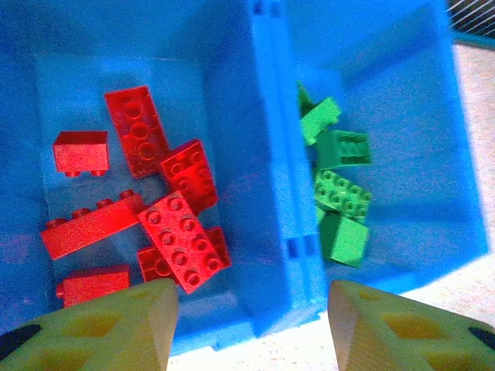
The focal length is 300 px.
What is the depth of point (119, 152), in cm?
23.6
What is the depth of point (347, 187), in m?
0.283
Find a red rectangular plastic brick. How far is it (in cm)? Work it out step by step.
Position in the image: (131, 107)
Edges: (125, 90), (154, 172)
Apparent span = sqrt((154 - 125)**2 + (172 - 90)**2) = 87 px
Physical span ~ 6.4 cm
Distance = focal length * physical span / apparent span = 300 * 6.4 / 87 = 22.1 cm
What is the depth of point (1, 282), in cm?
13.9
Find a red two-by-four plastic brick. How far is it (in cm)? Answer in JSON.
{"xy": [80, 151], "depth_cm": 19.7}
